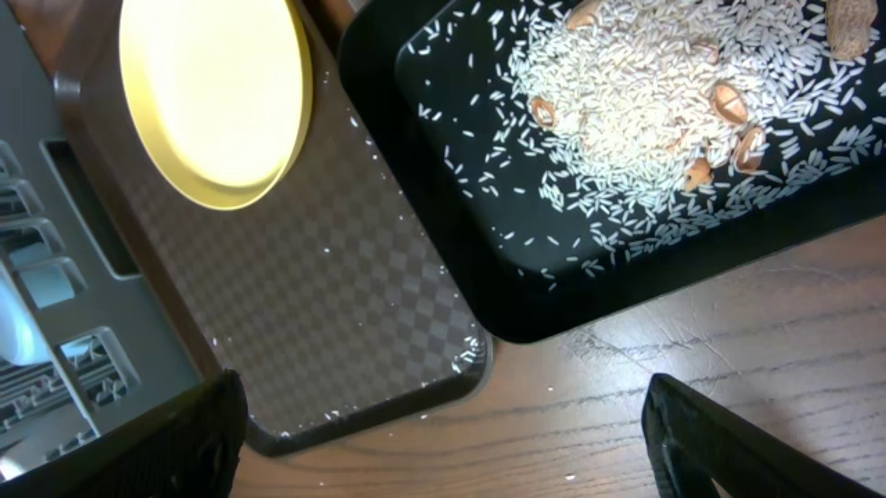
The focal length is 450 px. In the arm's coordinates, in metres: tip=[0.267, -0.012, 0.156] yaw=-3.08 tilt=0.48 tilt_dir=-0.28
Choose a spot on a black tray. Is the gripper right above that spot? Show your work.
Black tray: pixel (521, 311)
Spot straight below the gripper: (578, 238)
Error right in the picture ≈ -0.026 m
Error up in the picture ≈ -0.043 m
Picture right, in the arm's axes = (cos(yaw), sin(yaw)) = (cos(-3.08), sin(-3.08)) = (-0.998, -0.062)
Picture up, in the arm's axes = (-sin(yaw), cos(yaw)) = (0.062, -0.998)
Move = error right × picture right + error up × picture up = -0.026 × (-0.998, -0.062) + (-0.043) × (0.062, -0.998) = (0.023, 0.045) m
Goal = tip + move = (0.267, -0.012) + (0.023, 0.045) = (0.290, 0.033) m
Distance to move = √(0.023² + 0.045²) = 0.051 m
Lined up (within 0.02 m)? 0.051 ≥ 0.02, so no
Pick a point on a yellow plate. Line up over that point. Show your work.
Yellow plate: pixel (213, 53)
Spot straight below the gripper: (578, 238)
Error right in the picture ≈ -0.261 m
Error up in the picture ≈ 0.106 m
Picture right, in the arm's axes = (cos(yaw), sin(yaw)) = (cos(-3.08), sin(-3.08)) = (-0.998, -0.062)
Picture up, in the arm's axes = (-sin(yaw), cos(yaw)) = (0.062, -0.998)
Move = error right × picture right + error up × picture up = -0.261 × (-0.998, -0.062) + 0.106 × (0.062, -0.998) = (0.267, -0.090) m
Goal = tip + move = (0.267, -0.012) + (0.267, -0.090) = (0.534, -0.102) m
Distance to move = √(0.267² + (-0.090)²) = 0.282 m
Already lined up (within 0.02 m)? 0.282 ≥ 0.02, so no
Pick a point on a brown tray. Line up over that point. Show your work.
Brown tray: pixel (306, 289)
Spot straight below the gripper: (578, 238)
Error right in the picture ≈ -0.195 m
Error up in the picture ≈ -0.064 m
Picture right, in the arm's axes = (cos(yaw), sin(yaw)) = (cos(-3.08), sin(-3.08)) = (-0.998, -0.062)
Picture up, in the arm's axes = (-sin(yaw), cos(yaw)) = (0.062, -0.998)
Move = error right × picture right + error up × picture up = -0.195 × (-0.998, -0.062) + (-0.064) × (0.062, -0.998) = (0.191, 0.076) m
Goal = tip + move = (0.267, -0.012) + (0.191, 0.076) = (0.458, 0.064) m
Distance to move = √(0.191² + 0.076²) = 0.206 m
Already lined up (within 0.02 m)? 0.206 ≥ 0.02, so no
